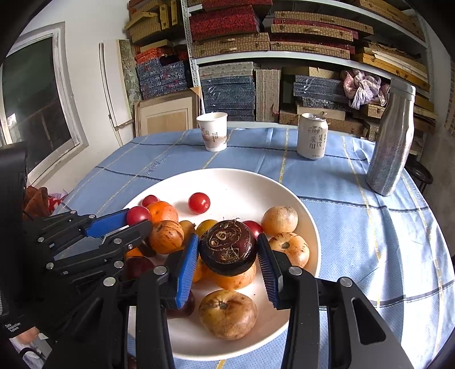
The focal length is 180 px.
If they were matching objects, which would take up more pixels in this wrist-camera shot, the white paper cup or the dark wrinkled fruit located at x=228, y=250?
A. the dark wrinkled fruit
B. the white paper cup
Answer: A. the dark wrinkled fruit
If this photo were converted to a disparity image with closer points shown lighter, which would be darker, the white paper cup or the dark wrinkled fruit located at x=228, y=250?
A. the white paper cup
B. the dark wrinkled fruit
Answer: A. the white paper cup
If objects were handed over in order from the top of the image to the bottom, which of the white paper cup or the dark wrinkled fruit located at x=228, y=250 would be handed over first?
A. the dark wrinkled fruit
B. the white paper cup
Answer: B. the white paper cup
